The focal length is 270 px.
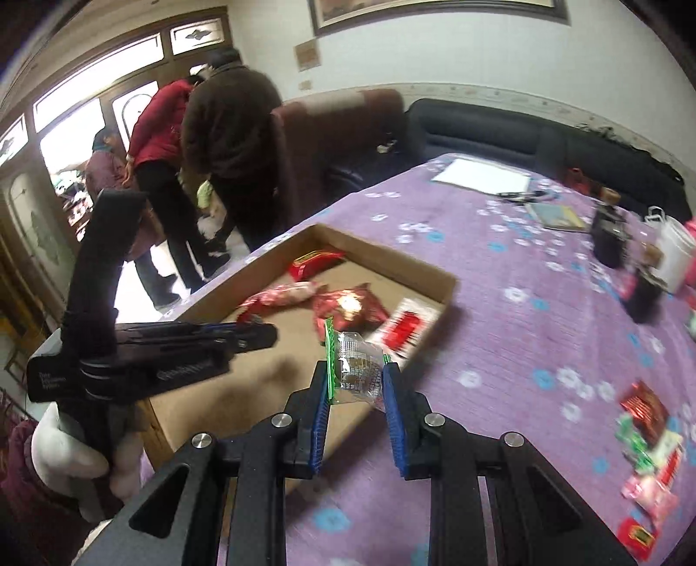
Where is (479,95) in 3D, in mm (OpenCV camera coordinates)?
(748, -1225, 1129)

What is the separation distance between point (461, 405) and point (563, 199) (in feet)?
1.609

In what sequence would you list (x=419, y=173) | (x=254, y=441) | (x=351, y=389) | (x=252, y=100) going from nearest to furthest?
(x=254, y=441), (x=351, y=389), (x=419, y=173), (x=252, y=100)

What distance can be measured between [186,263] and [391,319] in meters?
1.456

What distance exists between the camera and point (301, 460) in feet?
0.218

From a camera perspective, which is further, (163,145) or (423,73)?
(423,73)

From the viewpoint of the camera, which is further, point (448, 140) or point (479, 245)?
point (448, 140)

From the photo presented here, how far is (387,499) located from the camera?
14.5 cm

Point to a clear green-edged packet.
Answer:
(355, 370)

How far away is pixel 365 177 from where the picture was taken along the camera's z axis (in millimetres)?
1210

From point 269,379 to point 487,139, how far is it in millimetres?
1489

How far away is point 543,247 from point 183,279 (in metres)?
1.652

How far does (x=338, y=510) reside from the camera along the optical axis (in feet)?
0.465

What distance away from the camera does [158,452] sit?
0.485 ft

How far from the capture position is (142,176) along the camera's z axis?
809mm

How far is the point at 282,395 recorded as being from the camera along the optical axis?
0.208 m

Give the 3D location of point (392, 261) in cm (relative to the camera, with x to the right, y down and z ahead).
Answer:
(3.9, -4.0, 27.8)

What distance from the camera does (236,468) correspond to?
64 mm
